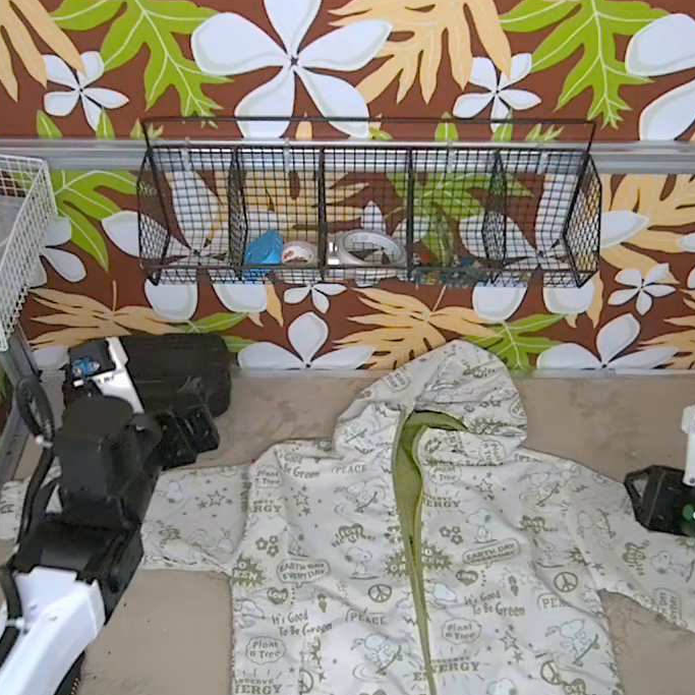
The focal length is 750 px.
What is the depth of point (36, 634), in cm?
51.2
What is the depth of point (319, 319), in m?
1.19
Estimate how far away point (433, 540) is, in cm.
102.6
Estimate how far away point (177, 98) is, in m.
0.91
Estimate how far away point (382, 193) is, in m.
0.98
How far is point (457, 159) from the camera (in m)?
0.94
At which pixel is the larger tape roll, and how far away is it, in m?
(386, 248), 0.993 m
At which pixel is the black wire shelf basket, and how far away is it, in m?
(262, 199), 0.977 m
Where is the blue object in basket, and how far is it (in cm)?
(269, 248), 94.4 cm
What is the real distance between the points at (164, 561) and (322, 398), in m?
0.38
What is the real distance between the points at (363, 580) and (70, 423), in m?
0.50
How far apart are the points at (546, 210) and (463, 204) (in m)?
0.11
